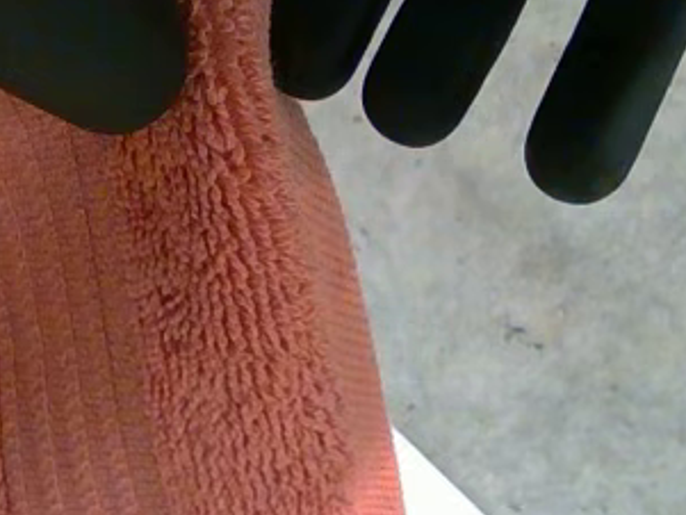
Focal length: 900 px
1. depth of the surface at (634, 96)
About 121 mm.
2. I'm trying to figure out if the surface at (495, 92) or the surface at (648, 55) is closer to the camera. Which?
The surface at (648, 55).
3. How far away does the surface at (650, 30) sit from the point where this was shot?
About 121 mm.
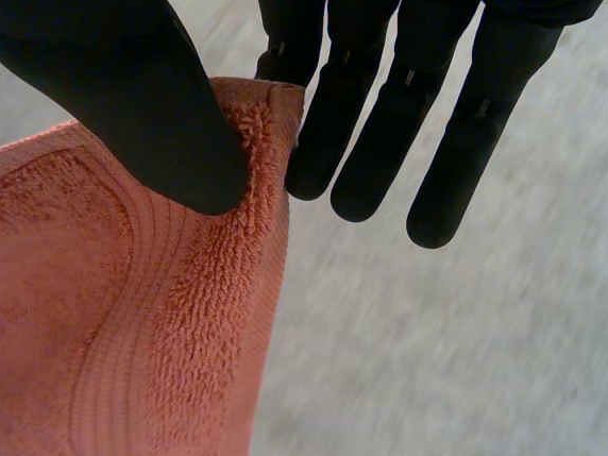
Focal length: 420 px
4. depth of the surface at (479, 287)
About 557 mm.
5. I'm trying to figure out if the surface at (556, 214) or the surface at (254, 10) is closer to the camera. Which?
The surface at (556, 214).
6. How far away does the surface at (475, 320) sit from the point where this was shot?
About 548 mm.
